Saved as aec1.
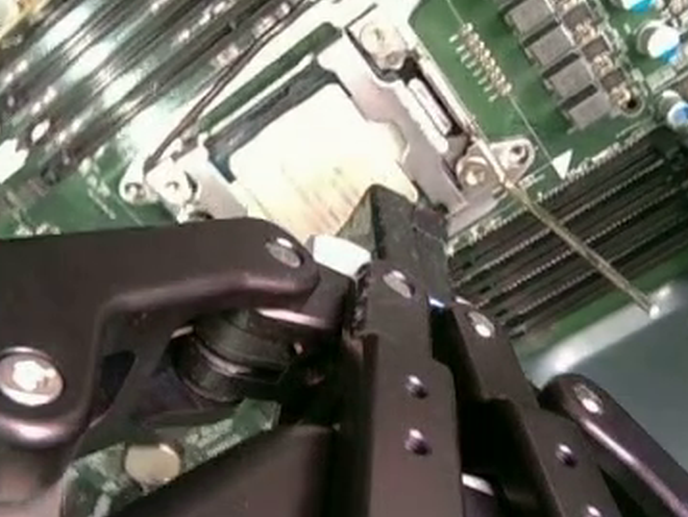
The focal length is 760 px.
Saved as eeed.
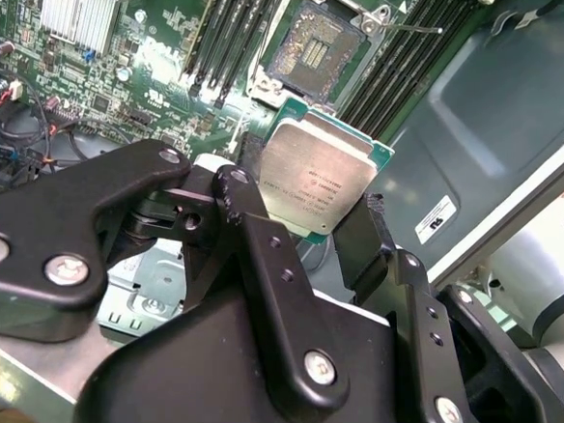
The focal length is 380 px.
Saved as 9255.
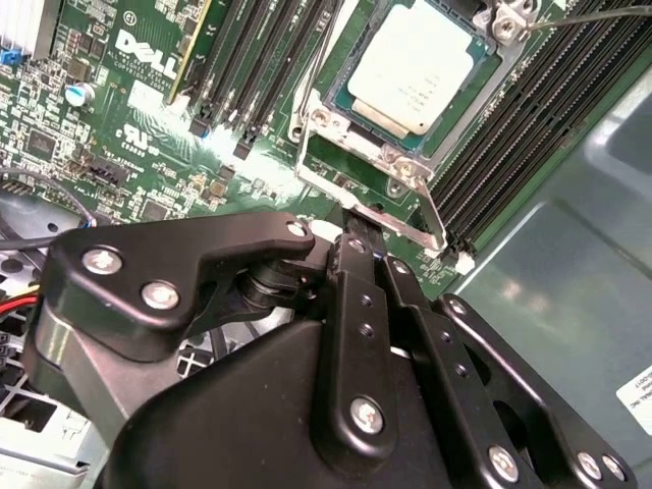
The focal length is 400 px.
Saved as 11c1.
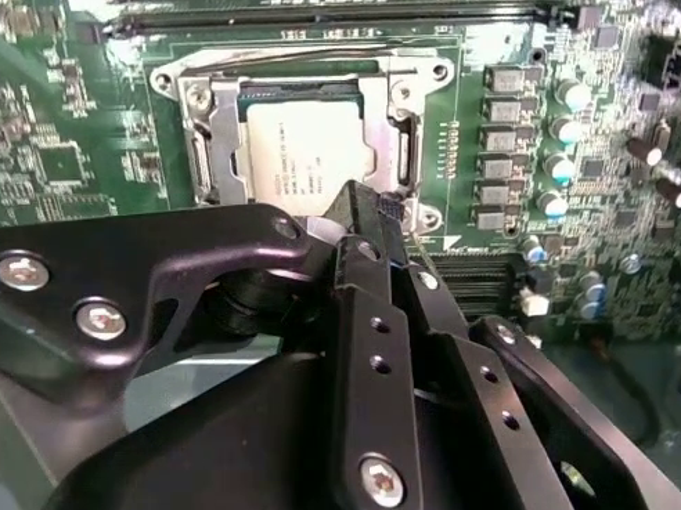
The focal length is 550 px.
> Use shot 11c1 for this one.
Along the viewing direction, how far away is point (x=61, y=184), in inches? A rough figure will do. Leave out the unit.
8
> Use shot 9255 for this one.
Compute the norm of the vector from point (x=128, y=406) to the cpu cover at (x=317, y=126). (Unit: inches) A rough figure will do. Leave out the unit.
6
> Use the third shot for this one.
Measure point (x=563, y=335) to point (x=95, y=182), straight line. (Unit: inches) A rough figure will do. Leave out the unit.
9
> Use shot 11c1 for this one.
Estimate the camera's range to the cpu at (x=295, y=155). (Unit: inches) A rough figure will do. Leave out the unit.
8
